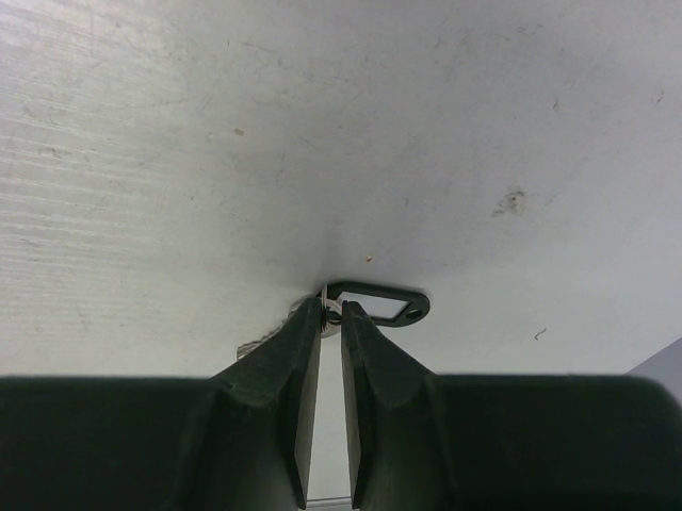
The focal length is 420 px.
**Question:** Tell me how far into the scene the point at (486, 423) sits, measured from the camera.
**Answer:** 3.1 centimeters.

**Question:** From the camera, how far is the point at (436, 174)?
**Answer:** 12.5 centimeters.

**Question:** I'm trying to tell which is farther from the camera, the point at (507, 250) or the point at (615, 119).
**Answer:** The point at (507, 250).

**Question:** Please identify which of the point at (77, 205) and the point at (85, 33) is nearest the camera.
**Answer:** The point at (85, 33).

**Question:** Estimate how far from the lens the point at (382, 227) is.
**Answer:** 13.7 centimeters.

